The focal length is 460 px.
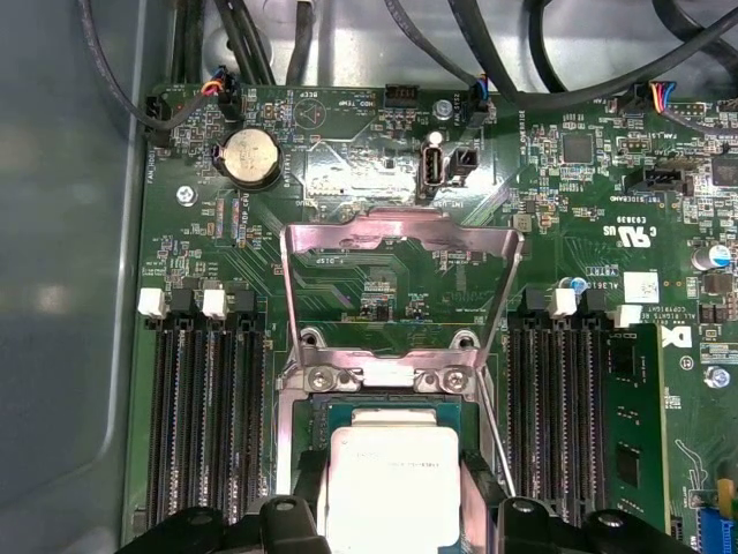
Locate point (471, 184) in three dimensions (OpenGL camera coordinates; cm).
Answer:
(3.9, 3.6, -17.1)

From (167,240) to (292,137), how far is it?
5.9 cm

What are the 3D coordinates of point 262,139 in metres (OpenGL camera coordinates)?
(-0.038, 0.051, -0.165)

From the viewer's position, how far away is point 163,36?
0.603ft

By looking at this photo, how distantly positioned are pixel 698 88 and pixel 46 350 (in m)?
0.26

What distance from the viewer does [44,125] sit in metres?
0.12

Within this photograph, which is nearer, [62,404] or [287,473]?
[62,404]

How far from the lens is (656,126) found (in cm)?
17.5

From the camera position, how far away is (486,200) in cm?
17.0

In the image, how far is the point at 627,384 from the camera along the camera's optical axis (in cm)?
14.6

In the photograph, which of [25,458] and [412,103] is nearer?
[25,458]

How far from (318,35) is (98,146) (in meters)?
0.10

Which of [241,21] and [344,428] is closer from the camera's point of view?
[344,428]

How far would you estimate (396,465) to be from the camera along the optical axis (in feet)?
0.49

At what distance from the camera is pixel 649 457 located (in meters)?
0.14

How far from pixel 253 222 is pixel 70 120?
0.204 feet

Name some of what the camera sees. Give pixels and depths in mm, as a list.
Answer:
- cover (398, 224): 114 mm
- motherboard (381, 289): 166 mm

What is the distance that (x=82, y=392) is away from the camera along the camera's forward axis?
0.14 m
